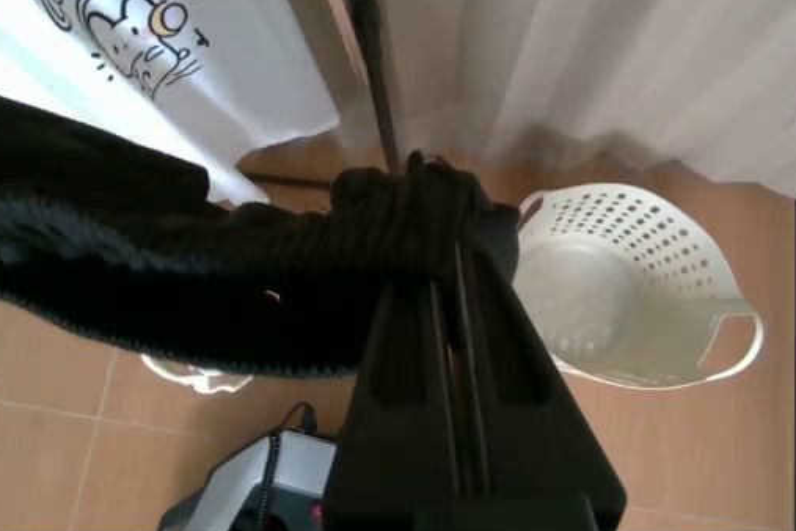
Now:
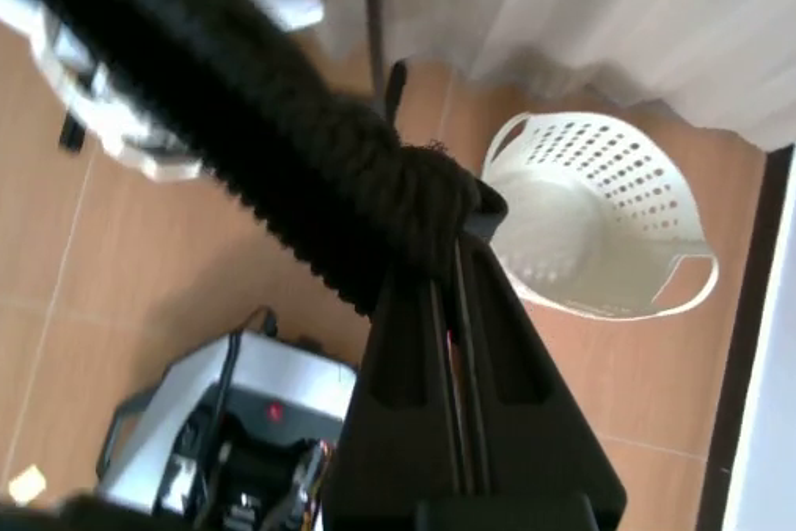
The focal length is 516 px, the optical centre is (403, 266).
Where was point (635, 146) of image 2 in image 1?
[655, 210]
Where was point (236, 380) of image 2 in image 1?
[278, 482]
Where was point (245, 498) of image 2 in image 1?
out of view
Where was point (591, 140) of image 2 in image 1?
[610, 208]
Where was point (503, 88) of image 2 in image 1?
[517, 166]
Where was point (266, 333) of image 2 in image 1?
[305, 431]
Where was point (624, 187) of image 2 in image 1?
[651, 250]
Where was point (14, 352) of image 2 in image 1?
[64, 466]
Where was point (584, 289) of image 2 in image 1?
[626, 357]
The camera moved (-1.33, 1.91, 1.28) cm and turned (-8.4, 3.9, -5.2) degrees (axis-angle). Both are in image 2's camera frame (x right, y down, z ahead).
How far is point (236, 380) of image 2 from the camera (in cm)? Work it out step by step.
Same point in image 1: (278, 482)
Lens distortion: small
With the camera's turn undone = (278, 482) rotated by (8.4, -3.9, 5.2) degrees = (232, 388)
Disparity in y = 388 - 380 = 8 px, too small to triangulate
Depth by eye ≈ 96.7 cm
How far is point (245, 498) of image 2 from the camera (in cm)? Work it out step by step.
Same point in image 1: out of view, so can't triangulate
Depth by eye ≈ 94.9 cm
